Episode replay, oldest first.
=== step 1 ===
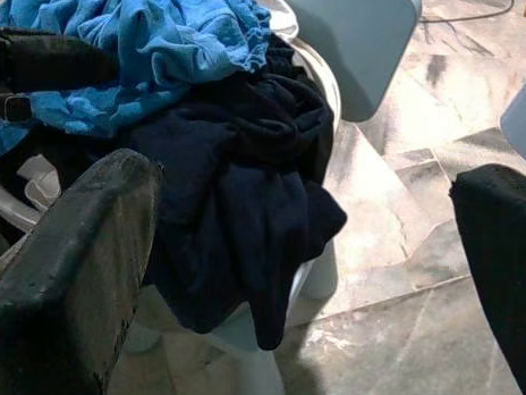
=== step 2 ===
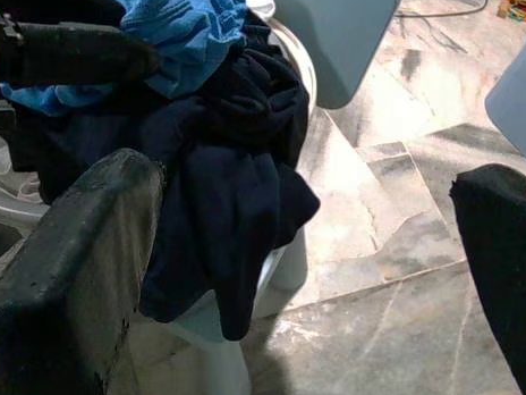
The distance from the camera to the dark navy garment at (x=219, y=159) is 29.9 cm.
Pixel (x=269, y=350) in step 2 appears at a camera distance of 88.0 cm.
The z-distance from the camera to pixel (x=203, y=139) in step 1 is 29.5 cm.
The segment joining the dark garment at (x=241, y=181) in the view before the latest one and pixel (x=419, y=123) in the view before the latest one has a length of 107.4 cm.
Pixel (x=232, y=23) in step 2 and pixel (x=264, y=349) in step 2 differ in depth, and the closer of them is pixel (x=232, y=23) in step 2.
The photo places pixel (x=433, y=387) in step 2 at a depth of 85.6 cm.
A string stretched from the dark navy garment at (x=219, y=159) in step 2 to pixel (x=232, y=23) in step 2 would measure 10.9 cm.
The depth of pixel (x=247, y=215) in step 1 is 30.6 cm.
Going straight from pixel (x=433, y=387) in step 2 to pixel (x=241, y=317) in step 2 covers 65.9 cm.
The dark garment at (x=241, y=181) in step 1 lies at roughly 31.0 cm from the camera.
